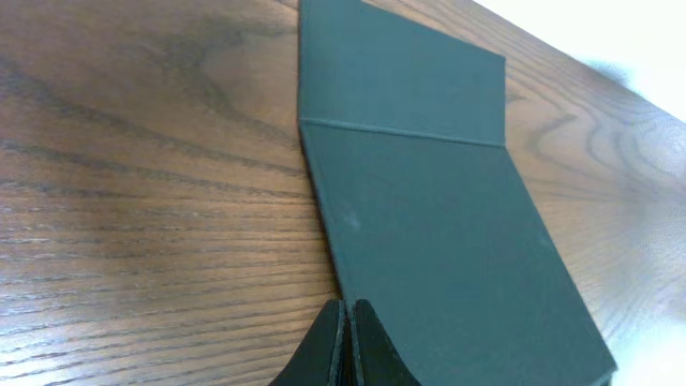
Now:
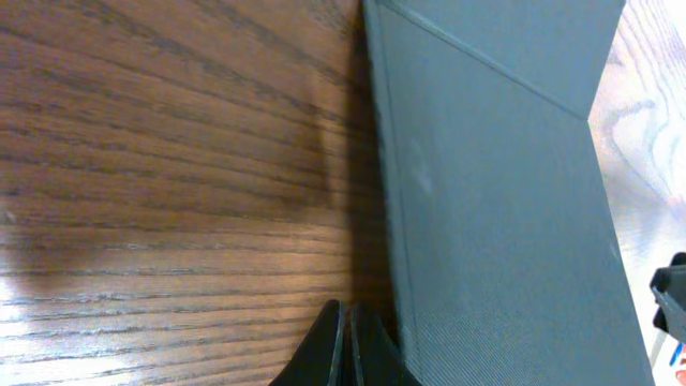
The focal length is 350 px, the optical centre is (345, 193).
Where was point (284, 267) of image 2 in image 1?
[285, 295]
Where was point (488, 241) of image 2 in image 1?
[410, 252]
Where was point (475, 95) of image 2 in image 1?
[388, 159]
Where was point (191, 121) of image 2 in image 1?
[214, 218]
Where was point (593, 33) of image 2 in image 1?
[483, 88]
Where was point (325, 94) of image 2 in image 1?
[288, 184]
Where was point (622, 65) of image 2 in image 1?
[524, 99]
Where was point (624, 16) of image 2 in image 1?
[511, 67]
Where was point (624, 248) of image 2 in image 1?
[598, 238]
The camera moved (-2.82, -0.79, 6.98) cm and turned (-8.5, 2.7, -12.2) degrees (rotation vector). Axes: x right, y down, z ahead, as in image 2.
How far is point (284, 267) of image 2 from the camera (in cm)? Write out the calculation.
In image 1: (285, 295)
Lens distortion: small
Without the rotation = (285, 295) rotated by (8.5, -2.7, 12.2) degrees = (255, 225)
Parallax in y = 225 - 267 = -42 px
Pixels from centre = 225 - 193 = 32 px
Depth = (focal length · move down - pixels from centre · move ahead) / parallax = (350 · (-0.79) - 32 · 6.98) / (-42) = (-276.5 - 223.36) / (-42) = -499.86 / (-42) = 11.9 cm
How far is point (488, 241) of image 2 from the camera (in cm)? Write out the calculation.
In image 1: (410, 252)
Lens distortion: small
Without the rotation = (410, 252) rotated by (8.5, -2.7, 12.2) degrees = (384, 210)
Parallax in x = 384 - 488 = -104 px
Pixels from centre = 384 - 345 = 39 px
Depth = (focal length · move right - pixels from centre · move ahead) / parallax = (350 · (-2.82) - 39 · 6.98) / (-104) = (-987 - 272.22) / (-104) = -1259.22 / (-104) = 12.1 cm
